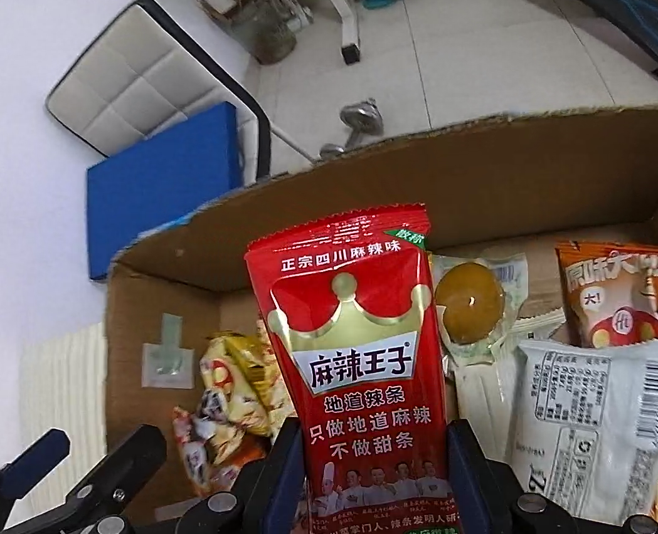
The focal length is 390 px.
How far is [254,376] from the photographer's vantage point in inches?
8.68

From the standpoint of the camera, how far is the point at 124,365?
0.688 feet

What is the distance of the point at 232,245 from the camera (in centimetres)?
21.0

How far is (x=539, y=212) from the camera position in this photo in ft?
0.55

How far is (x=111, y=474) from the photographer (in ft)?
0.34

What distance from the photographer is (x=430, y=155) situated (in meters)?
0.14

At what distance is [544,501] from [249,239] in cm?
17.8

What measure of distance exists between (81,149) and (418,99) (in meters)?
0.97

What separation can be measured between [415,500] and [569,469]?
79 millimetres

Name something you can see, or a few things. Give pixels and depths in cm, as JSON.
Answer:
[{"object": "glossy red pouch", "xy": [366, 405], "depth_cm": 9.9}]

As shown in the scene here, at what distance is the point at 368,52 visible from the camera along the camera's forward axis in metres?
1.30

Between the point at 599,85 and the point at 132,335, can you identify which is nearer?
the point at 132,335

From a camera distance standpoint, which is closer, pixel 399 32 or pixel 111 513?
pixel 111 513

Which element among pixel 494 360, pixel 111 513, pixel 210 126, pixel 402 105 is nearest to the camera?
pixel 111 513

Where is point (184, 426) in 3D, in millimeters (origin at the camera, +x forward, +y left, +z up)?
(222, 95, -98)

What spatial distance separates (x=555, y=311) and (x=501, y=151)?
0.307ft

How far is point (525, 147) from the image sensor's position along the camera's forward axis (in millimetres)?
127

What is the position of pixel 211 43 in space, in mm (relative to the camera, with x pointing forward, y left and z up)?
(1303, 485, 896)
